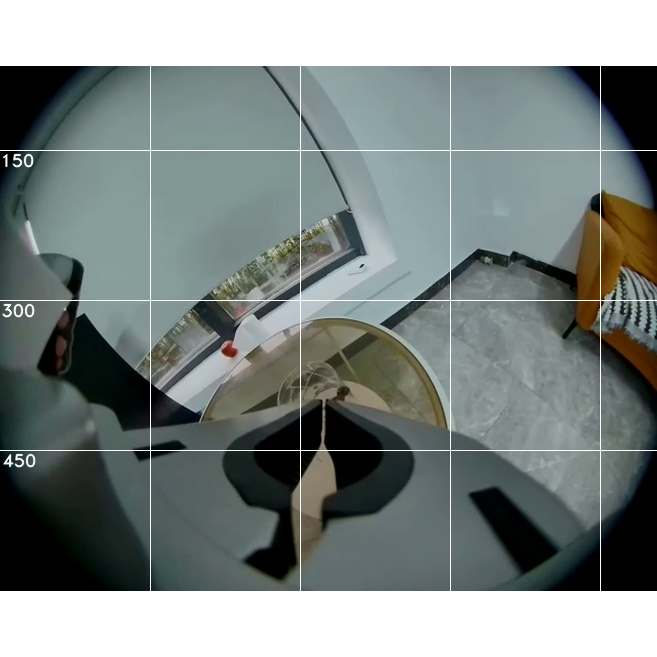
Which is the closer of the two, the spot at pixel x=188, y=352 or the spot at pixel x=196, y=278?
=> The spot at pixel x=196, y=278
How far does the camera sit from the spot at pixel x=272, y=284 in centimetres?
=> 93.0 centimetres
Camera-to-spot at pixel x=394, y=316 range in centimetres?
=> 84.9 centimetres
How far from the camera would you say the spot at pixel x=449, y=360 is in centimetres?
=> 60.5 centimetres
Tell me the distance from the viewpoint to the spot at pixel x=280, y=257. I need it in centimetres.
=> 87.8 centimetres
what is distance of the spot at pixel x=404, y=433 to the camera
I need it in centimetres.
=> 6.0 centimetres
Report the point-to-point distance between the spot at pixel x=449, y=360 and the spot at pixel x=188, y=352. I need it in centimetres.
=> 153.0 centimetres
